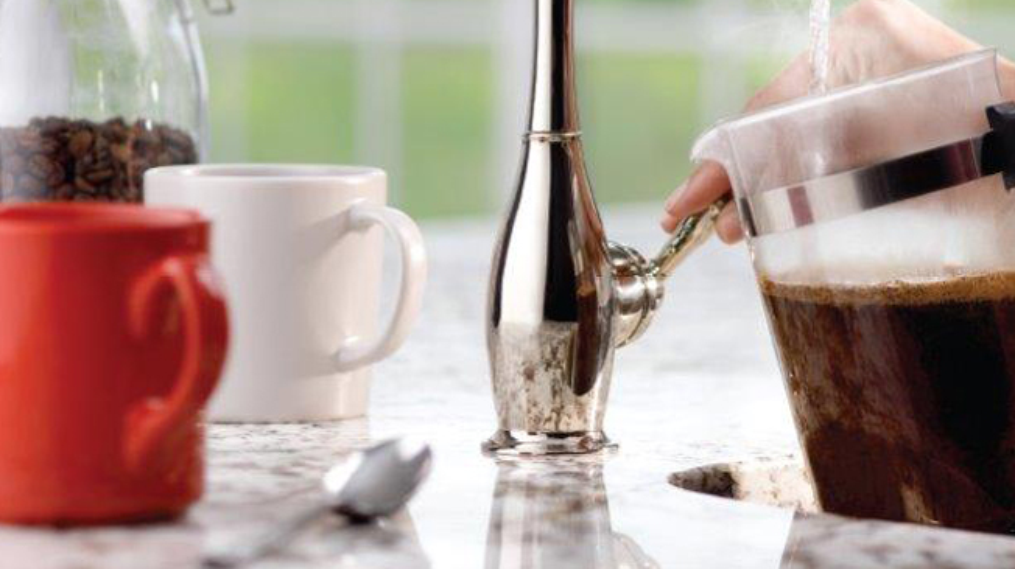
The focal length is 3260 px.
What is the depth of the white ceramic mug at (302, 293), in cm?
115.5
